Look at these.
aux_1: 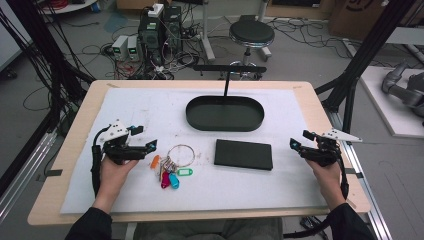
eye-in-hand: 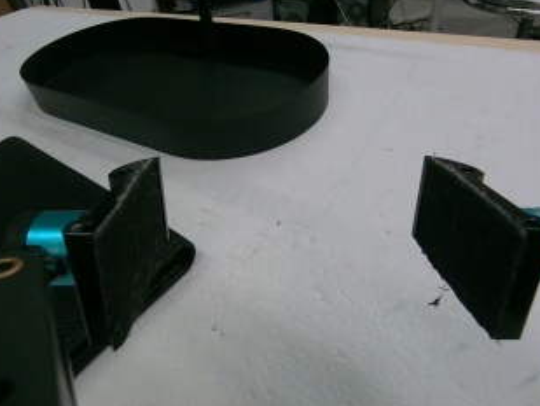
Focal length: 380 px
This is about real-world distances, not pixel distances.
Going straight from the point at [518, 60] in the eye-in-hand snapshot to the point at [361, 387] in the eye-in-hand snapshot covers 11.8 inches.
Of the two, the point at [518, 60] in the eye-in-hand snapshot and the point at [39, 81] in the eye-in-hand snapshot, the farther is the point at [39, 81] in the eye-in-hand snapshot.
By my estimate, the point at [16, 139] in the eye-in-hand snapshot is 10.3 inches from the camera.
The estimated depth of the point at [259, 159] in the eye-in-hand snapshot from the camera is 9.6 inches.
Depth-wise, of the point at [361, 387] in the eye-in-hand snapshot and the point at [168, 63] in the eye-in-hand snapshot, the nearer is the point at [361, 387] in the eye-in-hand snapshot.
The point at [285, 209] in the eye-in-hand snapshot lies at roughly 8.3 inches from the camera.
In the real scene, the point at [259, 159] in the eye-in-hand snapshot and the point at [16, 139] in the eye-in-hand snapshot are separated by 6.9 inches, point to point.
